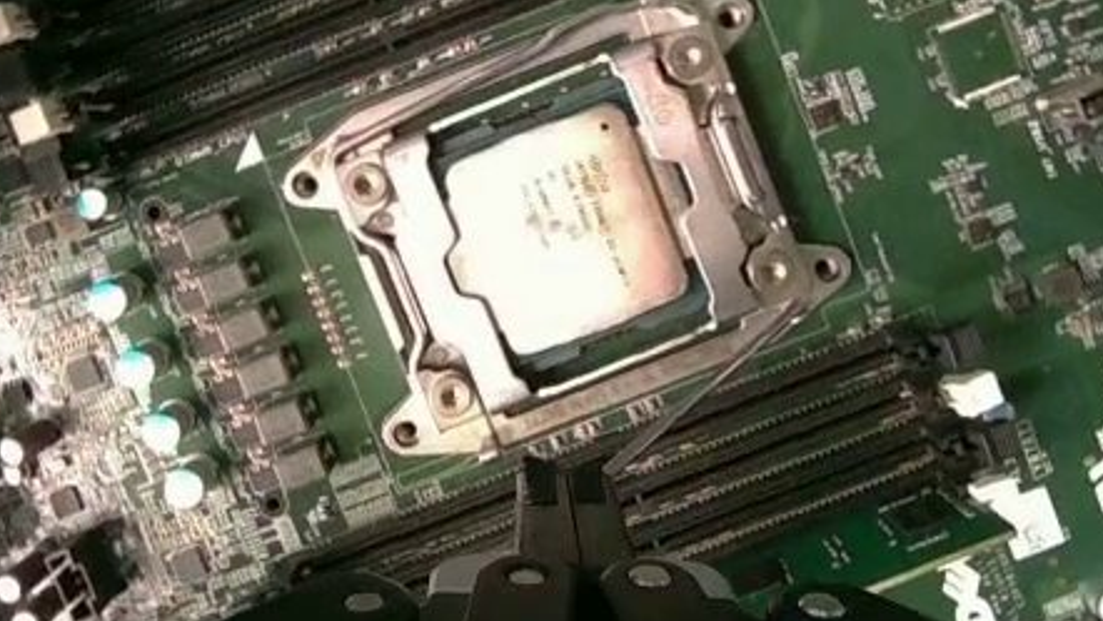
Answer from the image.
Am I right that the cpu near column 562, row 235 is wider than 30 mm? Yes
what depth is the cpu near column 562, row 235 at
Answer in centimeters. About 20.0 cm
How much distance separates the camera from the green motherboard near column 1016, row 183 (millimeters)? About 207 mm
